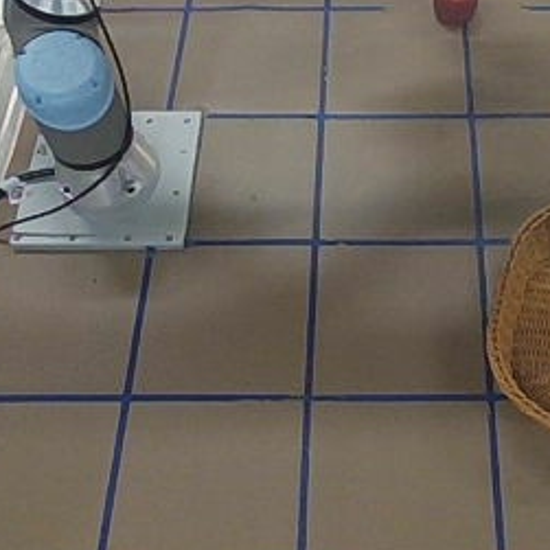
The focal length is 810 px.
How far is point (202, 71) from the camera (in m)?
1.348
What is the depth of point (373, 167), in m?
1.252
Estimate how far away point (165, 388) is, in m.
1.072
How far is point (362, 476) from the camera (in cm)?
101.2
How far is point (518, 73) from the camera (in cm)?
134.6
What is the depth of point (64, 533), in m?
0.978
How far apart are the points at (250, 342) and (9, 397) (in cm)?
32.0
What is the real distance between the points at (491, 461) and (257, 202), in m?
0.517
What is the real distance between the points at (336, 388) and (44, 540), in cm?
39.6
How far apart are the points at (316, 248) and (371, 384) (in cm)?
22.8
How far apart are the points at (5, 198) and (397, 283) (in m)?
0.605
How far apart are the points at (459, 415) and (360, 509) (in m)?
0.174
